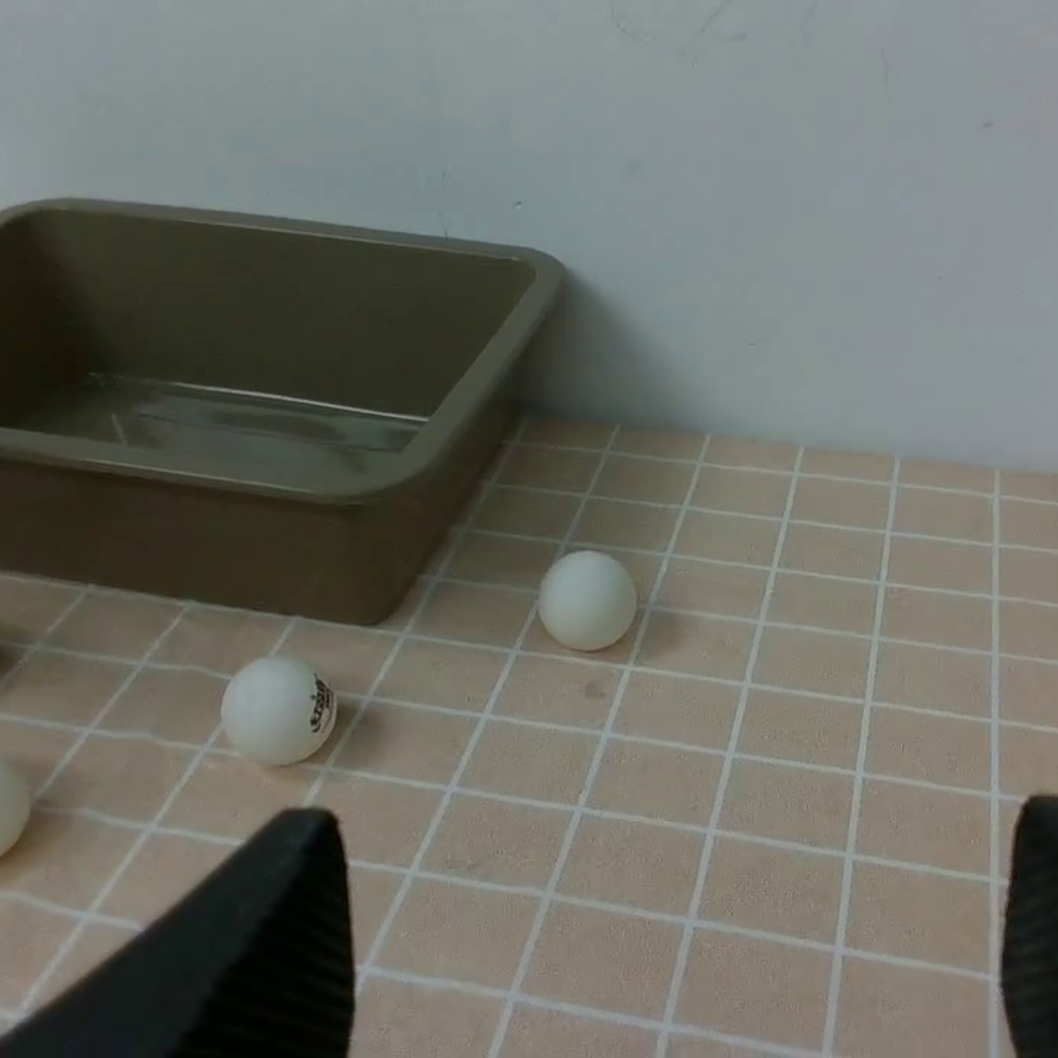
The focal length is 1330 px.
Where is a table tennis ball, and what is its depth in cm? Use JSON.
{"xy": [588, 592], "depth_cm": 52.2}
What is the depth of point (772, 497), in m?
0.633
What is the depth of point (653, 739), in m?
0.501
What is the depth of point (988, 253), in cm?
59.6
